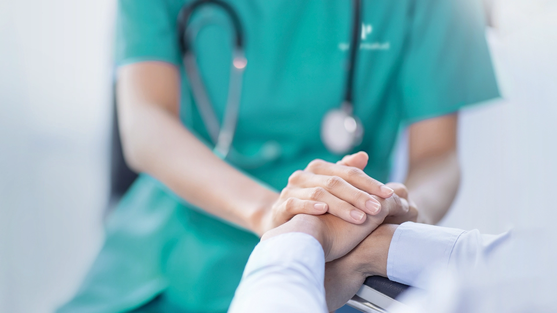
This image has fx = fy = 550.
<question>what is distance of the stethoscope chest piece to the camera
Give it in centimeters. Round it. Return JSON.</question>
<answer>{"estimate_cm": 70}</answer>
